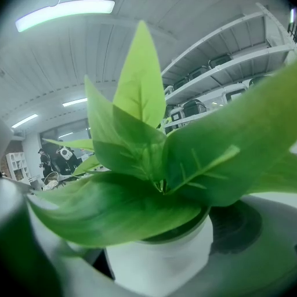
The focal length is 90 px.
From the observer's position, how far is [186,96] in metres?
1.277

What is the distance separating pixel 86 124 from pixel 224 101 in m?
5.036

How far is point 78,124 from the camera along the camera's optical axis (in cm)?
362.4

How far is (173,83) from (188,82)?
0.657m

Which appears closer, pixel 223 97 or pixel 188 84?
pixel 223 97

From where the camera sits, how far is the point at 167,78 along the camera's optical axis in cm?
128.2

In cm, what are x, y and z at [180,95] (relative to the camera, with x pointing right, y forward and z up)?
(48.3, 119.2, 83.0)

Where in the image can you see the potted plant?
(146, 174)

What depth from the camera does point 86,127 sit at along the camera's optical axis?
382.3 cm

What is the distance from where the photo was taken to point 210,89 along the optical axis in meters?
1.035

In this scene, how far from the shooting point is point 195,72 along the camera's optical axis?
2.626 feet

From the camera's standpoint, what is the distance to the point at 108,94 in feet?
9.561

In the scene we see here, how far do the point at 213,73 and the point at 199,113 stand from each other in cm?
47.8

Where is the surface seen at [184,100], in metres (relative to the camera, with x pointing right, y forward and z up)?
(0.683, 1.463, 0.938)

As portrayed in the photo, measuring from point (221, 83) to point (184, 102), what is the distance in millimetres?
841

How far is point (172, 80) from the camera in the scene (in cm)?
138.0
